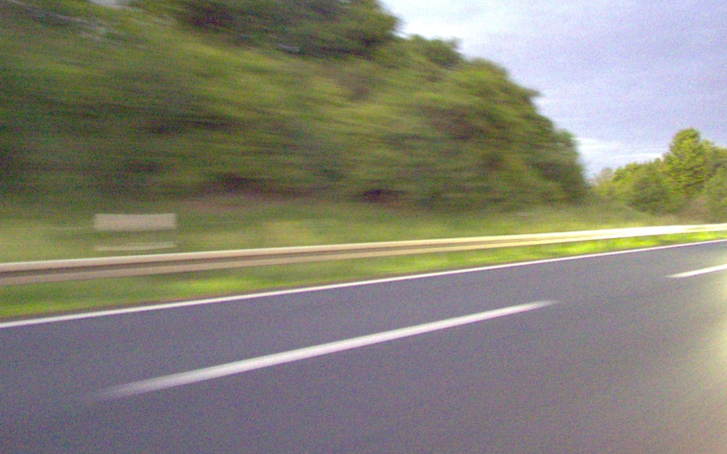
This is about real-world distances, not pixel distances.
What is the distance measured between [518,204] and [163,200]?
16656mm

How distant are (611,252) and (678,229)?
8.79 m

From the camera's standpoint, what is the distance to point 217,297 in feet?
28.8

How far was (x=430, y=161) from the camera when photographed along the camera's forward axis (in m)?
21.1

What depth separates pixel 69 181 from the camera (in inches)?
509

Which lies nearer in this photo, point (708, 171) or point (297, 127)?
point (297, 127)

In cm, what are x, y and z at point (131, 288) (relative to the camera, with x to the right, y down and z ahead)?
(-405, 104, 943)

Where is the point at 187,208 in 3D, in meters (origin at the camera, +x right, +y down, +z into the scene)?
(-4.84, -0.49, 14.91)

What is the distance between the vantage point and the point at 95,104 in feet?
48.1

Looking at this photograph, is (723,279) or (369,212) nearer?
(723,279)

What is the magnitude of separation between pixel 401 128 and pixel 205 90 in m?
7.40

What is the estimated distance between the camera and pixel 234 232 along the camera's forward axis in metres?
14.4

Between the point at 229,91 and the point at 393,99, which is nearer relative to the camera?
the point at 229,91

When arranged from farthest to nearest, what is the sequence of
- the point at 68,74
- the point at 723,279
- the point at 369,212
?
1. the point at 369,212
2. the point at 68,74
3. the point at 723,279

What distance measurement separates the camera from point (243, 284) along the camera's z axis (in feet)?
32.7

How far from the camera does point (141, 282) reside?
957 cm

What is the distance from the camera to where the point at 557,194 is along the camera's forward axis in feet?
95.1

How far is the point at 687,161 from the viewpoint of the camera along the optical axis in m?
75.3

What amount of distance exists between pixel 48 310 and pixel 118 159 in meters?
7.04

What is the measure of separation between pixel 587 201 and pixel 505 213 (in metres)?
10.6

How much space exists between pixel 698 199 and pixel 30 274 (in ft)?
271

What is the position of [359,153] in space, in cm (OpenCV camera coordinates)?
(-17, -255, 1988)

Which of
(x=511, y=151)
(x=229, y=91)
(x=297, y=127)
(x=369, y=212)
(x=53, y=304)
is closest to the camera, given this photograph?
(x=53, y=304)
